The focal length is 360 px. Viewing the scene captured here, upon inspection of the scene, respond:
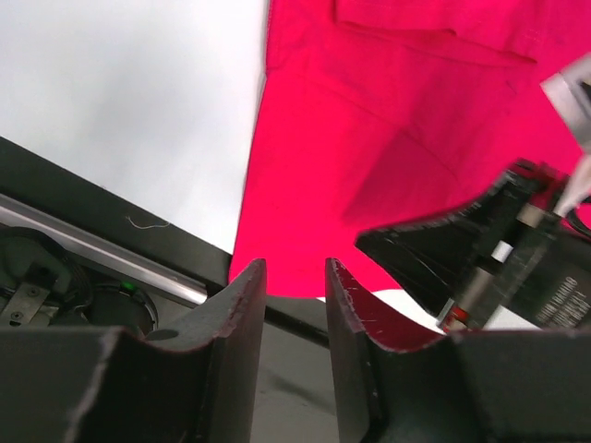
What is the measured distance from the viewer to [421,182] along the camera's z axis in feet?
1.029

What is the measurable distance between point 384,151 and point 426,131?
0.041m

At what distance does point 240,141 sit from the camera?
0.262 metres

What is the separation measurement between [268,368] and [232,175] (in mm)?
175

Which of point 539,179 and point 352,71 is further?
point 352,71

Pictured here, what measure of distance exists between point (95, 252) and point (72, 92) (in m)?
0.107

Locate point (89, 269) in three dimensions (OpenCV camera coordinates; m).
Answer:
(-0.146, 0.033, 0.247)

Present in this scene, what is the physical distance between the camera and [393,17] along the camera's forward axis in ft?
0.854

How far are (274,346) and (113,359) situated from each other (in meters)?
0.298

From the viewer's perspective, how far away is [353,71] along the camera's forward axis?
26.8cm

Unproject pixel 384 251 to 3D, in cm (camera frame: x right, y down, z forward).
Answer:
(5.8, 1.9, 24.1)

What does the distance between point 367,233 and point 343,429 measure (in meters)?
0.161

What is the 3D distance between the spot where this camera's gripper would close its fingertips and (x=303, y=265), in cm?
15.5

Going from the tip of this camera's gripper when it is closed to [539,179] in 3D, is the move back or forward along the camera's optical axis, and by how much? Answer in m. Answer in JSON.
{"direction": "forward", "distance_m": 0.029}

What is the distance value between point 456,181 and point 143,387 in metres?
0.330

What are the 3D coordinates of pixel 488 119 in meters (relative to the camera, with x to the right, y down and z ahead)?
(0.167, -0.091, 0.315)

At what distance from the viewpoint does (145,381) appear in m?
0.042

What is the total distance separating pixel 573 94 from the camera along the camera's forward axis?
173 millimetres

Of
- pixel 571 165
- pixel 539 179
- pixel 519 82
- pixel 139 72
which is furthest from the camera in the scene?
pixel 571 165

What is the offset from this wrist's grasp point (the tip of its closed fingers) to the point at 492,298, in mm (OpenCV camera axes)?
(106, 23, 42)

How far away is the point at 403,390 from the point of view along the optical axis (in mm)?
51

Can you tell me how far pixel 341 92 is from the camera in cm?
27.0

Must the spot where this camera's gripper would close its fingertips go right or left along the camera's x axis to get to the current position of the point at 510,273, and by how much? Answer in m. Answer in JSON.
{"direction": "right", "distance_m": 0.111}

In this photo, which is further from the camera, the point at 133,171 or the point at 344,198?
the point at 344,198

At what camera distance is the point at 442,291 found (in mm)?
216

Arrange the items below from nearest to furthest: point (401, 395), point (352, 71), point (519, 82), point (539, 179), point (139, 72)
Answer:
point (401, 395), point (539, 179), point (139, 72), point (352, 71), point (519, 82)

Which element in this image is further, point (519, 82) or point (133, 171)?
point (519, 82)
